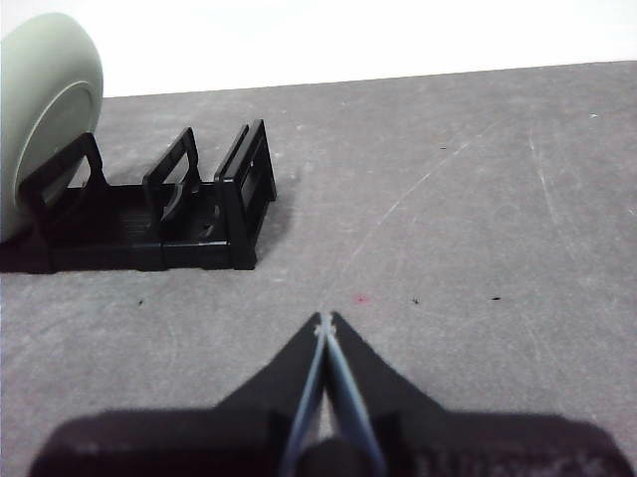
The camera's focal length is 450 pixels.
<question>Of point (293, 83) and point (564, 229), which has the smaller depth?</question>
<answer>point (564, 229)</answer>
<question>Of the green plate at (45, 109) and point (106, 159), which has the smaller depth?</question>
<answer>the green plate at (45, 109)</answer>
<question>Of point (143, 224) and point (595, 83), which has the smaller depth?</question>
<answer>point (143, 224)</answer>
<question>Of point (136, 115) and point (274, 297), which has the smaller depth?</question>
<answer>point (274, 297)</answer>
